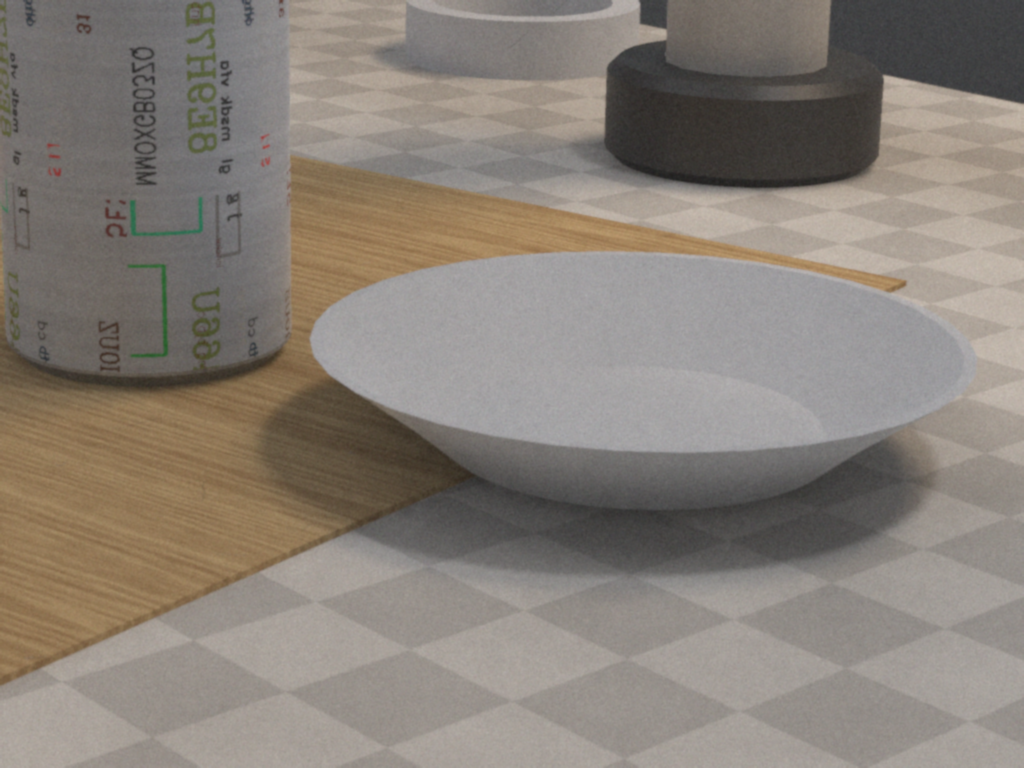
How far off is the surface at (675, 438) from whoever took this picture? Roughly 58.4 cm
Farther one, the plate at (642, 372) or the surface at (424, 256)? The surface at (424, 256)
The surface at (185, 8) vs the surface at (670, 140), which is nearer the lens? The surface at (185, 8)
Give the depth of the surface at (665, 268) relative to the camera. Roughly 65.5 cm
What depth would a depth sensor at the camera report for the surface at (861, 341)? Roughly 61.8 cm
